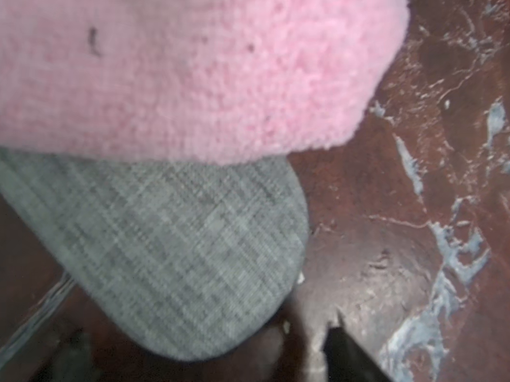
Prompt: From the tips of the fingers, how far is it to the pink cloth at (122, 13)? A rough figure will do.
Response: 0.08m.

